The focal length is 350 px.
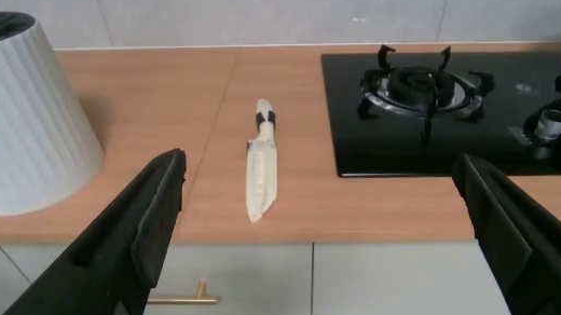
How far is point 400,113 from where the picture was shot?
59.1 centimetres

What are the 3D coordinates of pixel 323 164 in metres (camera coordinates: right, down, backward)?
(0.060, 0.010, -0.496)

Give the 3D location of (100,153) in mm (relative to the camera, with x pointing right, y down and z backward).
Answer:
(-255, -5, -509)

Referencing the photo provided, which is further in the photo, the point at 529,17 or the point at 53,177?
the point at 529,17

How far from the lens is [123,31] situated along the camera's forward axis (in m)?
0.889

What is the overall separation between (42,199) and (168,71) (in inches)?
16.10

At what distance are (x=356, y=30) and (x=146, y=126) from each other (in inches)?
21.68

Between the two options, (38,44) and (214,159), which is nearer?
(38,44)

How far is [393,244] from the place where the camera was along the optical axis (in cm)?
43.0

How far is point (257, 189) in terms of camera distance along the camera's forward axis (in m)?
0.444

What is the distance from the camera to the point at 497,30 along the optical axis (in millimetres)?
849

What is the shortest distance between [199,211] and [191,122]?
0.215m

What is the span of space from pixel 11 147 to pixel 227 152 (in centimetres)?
25.3

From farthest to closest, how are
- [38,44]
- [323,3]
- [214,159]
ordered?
[323,3] → [214,159] → [38,44]

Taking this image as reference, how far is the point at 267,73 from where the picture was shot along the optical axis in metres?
0.748

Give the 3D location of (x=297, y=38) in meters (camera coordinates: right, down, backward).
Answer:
(0.042, -0.294, -0.877)

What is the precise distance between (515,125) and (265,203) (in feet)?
1.418

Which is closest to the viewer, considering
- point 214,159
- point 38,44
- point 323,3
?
point 38,44

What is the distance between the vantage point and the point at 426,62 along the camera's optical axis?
2.435 ft

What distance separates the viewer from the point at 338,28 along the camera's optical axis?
0.858 metres

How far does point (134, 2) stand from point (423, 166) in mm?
749

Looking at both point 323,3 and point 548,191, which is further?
point 323,3

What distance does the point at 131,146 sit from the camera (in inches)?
21.64
